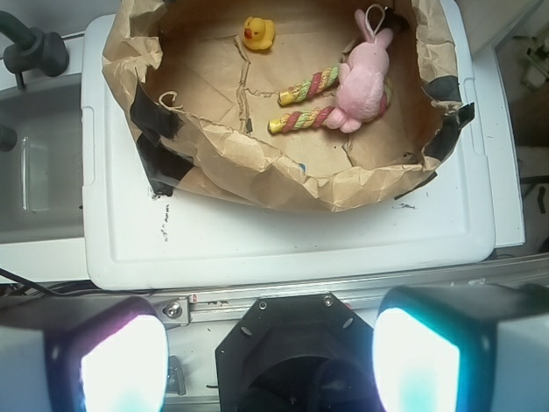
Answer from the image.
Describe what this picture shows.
A gripper is over a white plastic surface where an open brown paper bag holds a small yellow duck and a pink plush toy with striped rope parts.
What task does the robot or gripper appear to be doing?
It seems to be picking up toys from, or placing them in, a brown paper bag.
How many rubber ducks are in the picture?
Just one
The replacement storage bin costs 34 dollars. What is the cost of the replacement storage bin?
The replacement storage bin costs 34 dollars.
Which is farther from the spot the photo was taken from, the spot at pixel (123, 53) or the duck at (257, 34)?
the duck at (257, 34)
